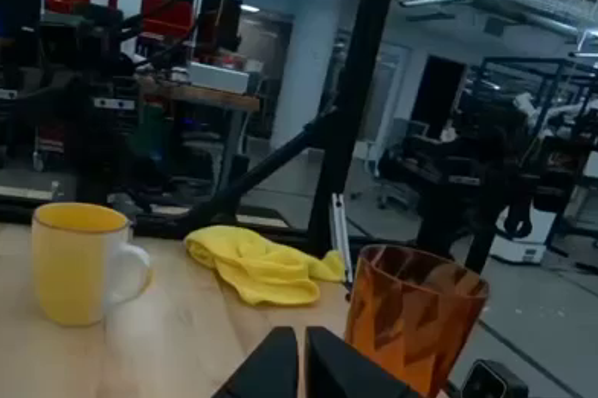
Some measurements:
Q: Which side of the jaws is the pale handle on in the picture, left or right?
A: Left
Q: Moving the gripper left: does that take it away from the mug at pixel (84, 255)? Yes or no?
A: No
